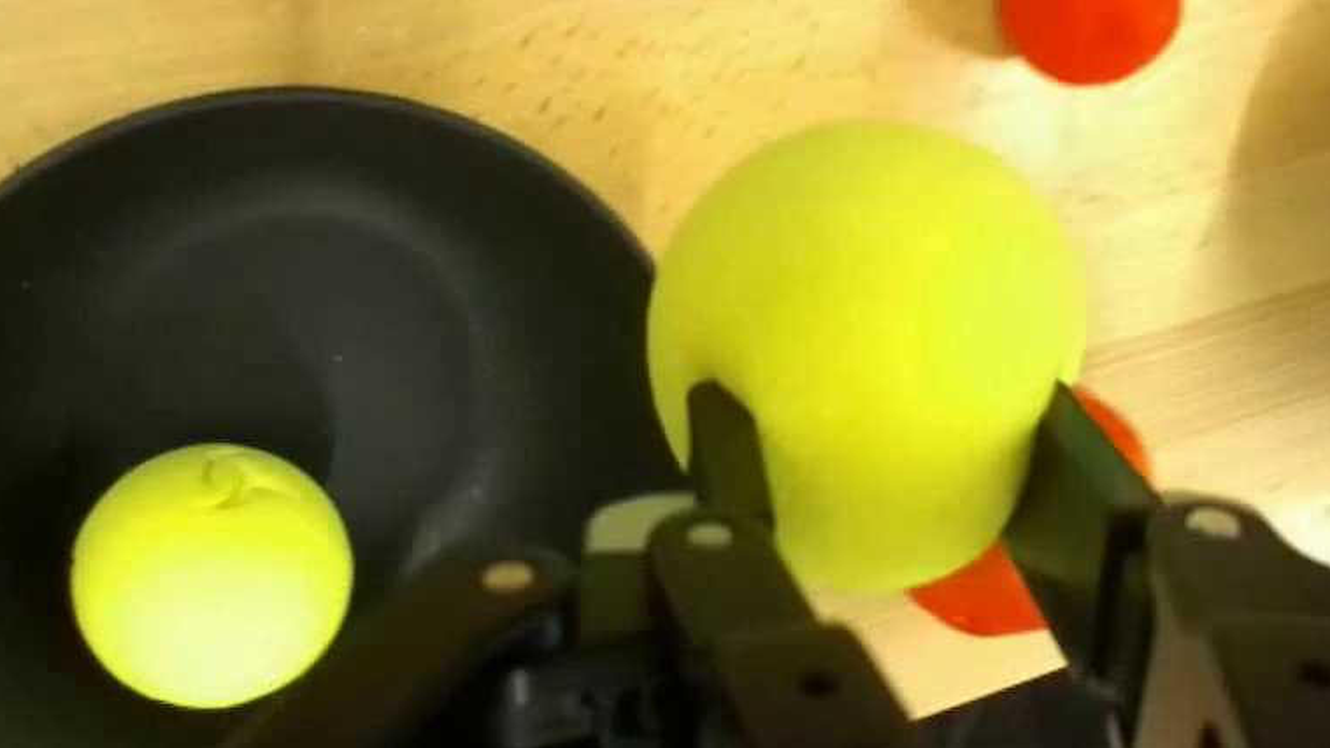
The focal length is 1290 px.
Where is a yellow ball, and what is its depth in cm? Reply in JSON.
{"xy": [867, 309], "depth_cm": 15.0}
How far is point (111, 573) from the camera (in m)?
0.260
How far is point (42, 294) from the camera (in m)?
0.264
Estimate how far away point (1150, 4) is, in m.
0.294
